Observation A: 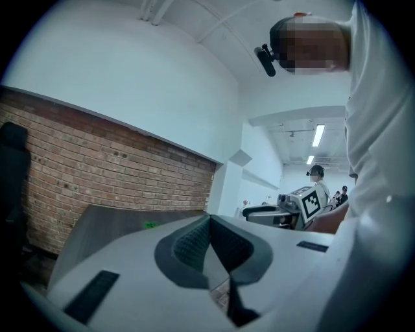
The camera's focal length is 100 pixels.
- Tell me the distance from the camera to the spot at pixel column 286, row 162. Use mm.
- roughly 4641 millimetres
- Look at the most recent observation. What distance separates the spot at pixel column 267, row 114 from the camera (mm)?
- roughly 1089 millimetres
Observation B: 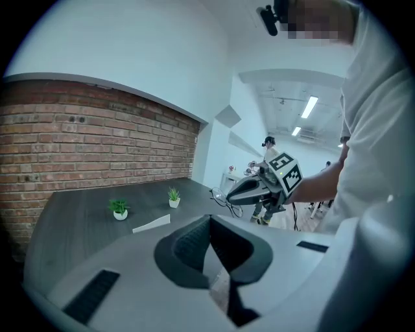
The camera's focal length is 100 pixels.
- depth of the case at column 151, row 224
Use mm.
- roughly 315 millimetres
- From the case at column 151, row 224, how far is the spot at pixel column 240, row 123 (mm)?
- roughly 1927 millimetres
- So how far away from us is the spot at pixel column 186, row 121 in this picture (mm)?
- roughly 961 millimetres
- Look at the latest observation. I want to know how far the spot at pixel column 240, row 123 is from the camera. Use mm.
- roughly 1703 millimetres
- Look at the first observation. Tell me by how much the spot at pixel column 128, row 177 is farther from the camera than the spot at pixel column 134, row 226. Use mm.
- roughly 182 millimetres
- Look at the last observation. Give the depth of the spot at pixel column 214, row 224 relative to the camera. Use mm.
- roughly 98 millimetres
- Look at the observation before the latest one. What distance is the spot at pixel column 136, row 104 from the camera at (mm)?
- roughly 578 millimetres
